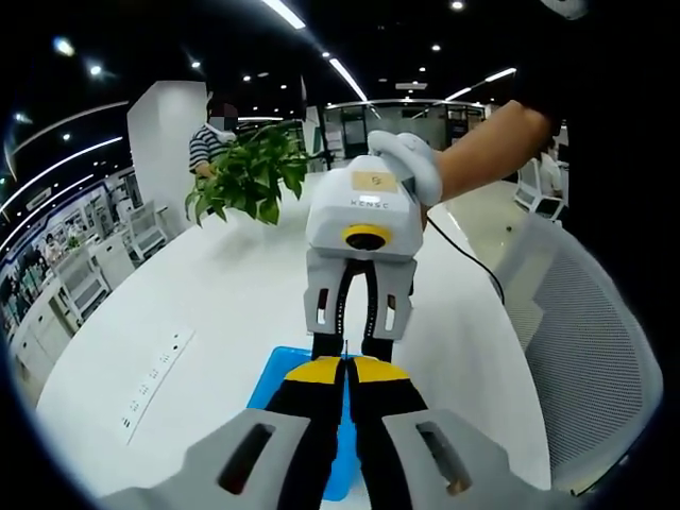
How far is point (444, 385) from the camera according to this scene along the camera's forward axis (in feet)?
0.760

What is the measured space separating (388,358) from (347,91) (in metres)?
5.997

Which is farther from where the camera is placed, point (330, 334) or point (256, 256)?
point (256, 256)

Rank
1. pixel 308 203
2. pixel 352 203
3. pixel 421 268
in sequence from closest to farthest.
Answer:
pixel 352 203, pixel 421 268, pixel 308 203

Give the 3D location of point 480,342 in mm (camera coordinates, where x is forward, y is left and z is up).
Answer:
(273, -203, -129)

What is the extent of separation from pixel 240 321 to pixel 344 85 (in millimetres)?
5615

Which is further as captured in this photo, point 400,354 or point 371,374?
point 400,354

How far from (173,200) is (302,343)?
306.4cm

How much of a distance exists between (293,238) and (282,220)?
20.1 cm

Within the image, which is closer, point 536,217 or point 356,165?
point 356,165

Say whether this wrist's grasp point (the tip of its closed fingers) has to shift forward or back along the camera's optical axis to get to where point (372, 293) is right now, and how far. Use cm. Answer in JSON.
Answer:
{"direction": "forward", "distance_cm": 5.5}

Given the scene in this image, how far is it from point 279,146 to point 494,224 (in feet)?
8.723

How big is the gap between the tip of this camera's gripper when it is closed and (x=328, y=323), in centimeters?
4.8

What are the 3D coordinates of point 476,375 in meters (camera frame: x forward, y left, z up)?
(0.230, -0.174, -0.158)

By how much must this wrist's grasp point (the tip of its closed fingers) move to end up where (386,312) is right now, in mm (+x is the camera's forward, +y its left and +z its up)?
(45, -27, 17)

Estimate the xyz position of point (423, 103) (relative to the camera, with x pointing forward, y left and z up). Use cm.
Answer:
(465.2, -206.1, 401.9)

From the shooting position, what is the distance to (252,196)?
0.562 metres

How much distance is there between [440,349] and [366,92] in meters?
6.145

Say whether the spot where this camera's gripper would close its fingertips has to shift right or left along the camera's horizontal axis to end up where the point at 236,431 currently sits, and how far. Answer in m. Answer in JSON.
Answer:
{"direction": "left", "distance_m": 0.034}

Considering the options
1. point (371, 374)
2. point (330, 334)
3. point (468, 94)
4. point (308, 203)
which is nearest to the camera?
point (371, 374)

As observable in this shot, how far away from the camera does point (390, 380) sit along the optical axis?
0.258 feet

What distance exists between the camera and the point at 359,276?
458 mm

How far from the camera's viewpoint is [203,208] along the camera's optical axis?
1.664ft

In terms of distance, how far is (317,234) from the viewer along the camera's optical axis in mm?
133

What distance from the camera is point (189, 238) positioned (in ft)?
2.709

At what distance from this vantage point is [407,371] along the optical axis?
0.261 m

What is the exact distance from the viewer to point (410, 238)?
128mm
